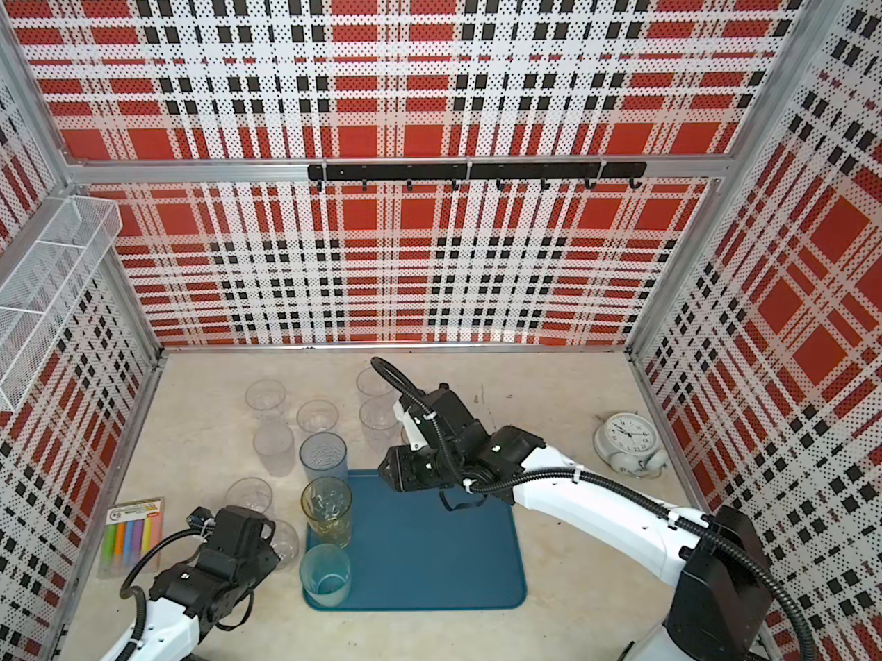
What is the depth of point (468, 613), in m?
0.840
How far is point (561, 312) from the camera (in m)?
1.207
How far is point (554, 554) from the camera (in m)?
0.907
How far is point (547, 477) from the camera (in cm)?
54.0
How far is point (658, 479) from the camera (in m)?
0.971
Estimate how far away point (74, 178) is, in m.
0.908
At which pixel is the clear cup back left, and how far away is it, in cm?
(315, 416), 108.1 cm
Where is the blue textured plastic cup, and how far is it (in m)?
(322, 453), 0.942 m
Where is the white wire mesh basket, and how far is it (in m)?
(1, 355), 0.707 m
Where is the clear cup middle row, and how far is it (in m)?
(317, 416), 1.082 m
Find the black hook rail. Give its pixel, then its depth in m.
(455, 173), 0.896 m
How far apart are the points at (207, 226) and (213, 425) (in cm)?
41.0
